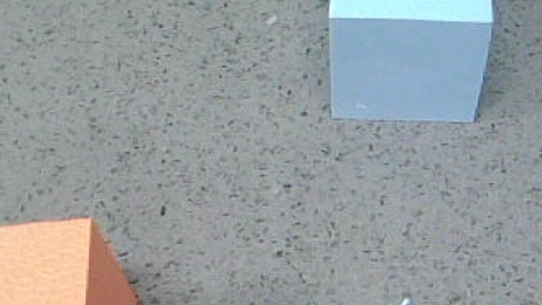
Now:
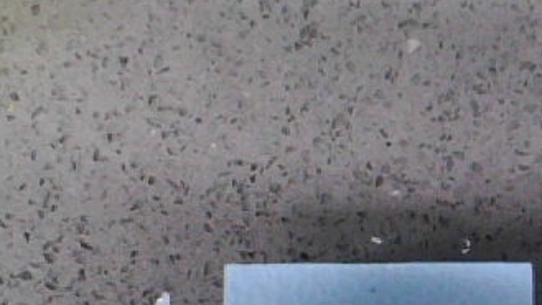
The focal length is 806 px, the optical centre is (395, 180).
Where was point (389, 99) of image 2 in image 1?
out of view
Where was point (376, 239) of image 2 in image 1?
out of view
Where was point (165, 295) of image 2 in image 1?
[274, 15]
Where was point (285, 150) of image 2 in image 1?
out of view
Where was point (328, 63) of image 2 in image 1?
out of view
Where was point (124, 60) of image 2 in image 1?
out of view
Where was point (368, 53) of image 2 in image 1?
out of view
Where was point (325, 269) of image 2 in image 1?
out of view
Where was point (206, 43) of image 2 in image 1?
out of view
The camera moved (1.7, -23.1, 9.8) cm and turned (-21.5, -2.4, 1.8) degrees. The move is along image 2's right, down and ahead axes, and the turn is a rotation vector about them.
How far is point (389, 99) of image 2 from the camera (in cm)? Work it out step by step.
Match in image 1: out of view, so can't triangulate
Depth ≈ 22.4 cm
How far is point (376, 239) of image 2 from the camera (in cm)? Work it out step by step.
Match in image 1: out of view, so can't triangulate
Depth ≈ 21.7 cm
